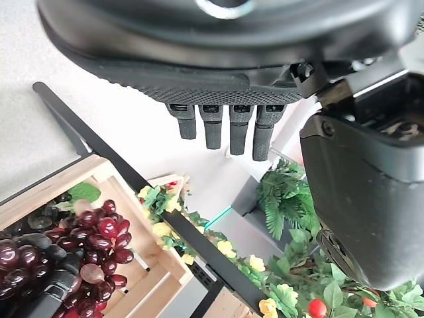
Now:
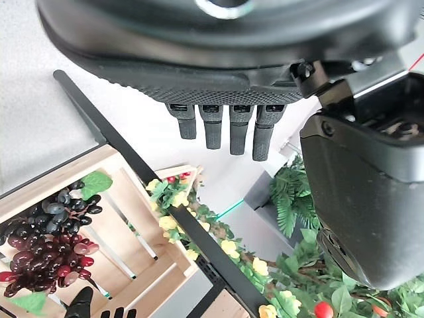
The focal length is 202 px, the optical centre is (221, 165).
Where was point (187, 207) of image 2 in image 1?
[181, 212]
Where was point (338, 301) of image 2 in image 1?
[330, 297]
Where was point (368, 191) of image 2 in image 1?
on the gripper
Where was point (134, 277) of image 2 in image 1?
[126, 291]
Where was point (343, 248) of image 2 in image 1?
on the gripper
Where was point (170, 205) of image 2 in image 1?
[164, 211]
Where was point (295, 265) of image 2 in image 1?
[286, 266]
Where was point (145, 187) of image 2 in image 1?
[137, 194]
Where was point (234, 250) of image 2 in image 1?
[230, 250]
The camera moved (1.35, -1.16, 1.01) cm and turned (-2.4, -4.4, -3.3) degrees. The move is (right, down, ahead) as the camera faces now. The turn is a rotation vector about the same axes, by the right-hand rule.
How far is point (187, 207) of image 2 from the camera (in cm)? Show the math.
Same point in image 1: (181, 212)
Lens distortion: small
Corrected for the turn = (181, 212) rotated by (2.4, 4.4, 3.3) degrees = (195, 201)
Parallax in x = 195 − 187 = 8 px, too small to triangulate
Depth by eye ≈ 40.8 cm
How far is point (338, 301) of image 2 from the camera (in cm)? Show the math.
Same point in image 1: (330, 297)
Lens distortion: small
Corrected for the turn = (330, 297) rotated by (2.4, 4.4, 3.3) degrees = (340, 297)
Parallax in y = 297 − 301 = -4 px, too small to triangulate
Depth by eye ≈ 81.6 cm
